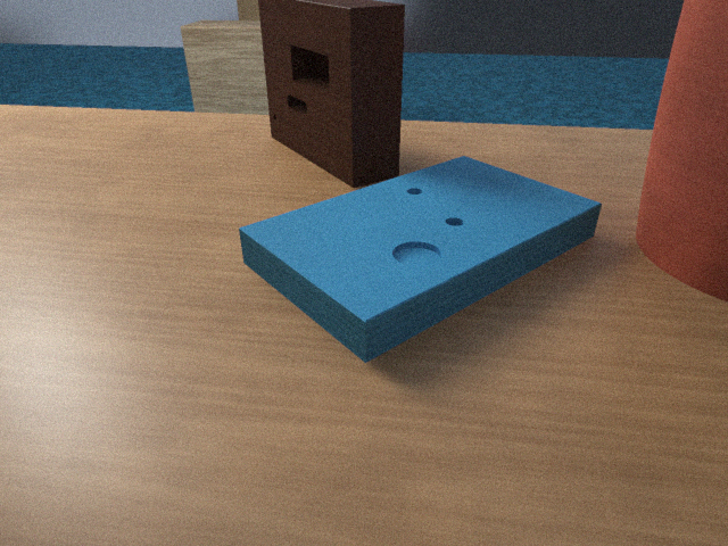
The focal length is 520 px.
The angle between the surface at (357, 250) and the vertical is 90 degrees.
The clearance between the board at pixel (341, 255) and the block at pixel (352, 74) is 3.6 cm.
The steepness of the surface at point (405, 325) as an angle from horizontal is 90 degrees.
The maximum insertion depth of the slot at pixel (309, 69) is 1.9 cm.
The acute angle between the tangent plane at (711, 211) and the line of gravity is 6 degrees.
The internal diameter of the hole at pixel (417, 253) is 2.2 cm.
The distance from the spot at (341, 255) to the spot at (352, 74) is 13.3 cm.
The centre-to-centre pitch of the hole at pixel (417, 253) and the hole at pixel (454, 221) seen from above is 3.8 cm.
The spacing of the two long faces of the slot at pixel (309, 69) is 2.3 cm.
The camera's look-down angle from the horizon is 32 degrees.
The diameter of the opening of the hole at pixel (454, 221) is 0.9 cm.
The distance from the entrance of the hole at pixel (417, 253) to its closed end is 0.3 cm.
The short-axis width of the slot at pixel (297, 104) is 1.0 cm.
